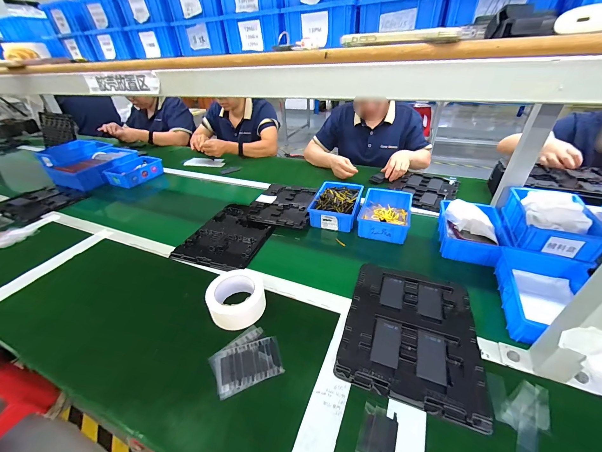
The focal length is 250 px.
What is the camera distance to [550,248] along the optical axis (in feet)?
1.771

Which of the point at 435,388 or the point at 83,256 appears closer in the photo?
the point at 435,388

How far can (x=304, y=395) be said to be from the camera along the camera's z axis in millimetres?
394

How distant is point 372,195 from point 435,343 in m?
0.497

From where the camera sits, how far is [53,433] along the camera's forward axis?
999 mm

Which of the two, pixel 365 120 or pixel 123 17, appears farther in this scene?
pixel 365 120

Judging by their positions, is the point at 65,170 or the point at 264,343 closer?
the point at 264,343

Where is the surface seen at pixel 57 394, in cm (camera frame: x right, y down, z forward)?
(-99.3, 68.7, 103.3)

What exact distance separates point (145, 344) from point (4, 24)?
1135 mm

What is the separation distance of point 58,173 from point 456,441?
4.614 ft

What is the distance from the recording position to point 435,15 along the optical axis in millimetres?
384

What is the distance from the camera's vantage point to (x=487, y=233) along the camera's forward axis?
0.613m

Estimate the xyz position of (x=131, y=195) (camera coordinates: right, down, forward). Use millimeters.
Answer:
(-774, -137, 1156)

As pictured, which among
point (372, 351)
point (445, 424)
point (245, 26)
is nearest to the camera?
point (445, 424)

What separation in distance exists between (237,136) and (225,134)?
9.2 cm

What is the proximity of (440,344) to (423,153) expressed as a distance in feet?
2.924

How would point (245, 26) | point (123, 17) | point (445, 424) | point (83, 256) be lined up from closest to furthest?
point (445, 424)
point (245, 26)
point (123, 17)
point (83, 256)

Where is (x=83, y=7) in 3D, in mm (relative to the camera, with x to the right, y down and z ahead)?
(-546, -547, 634)

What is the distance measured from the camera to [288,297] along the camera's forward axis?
1.776ft

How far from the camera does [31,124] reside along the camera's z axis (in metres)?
1.707

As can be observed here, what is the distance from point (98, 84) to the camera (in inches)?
20.84

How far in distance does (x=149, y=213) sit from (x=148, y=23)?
2.993ft

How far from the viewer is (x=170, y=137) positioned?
1.509 m
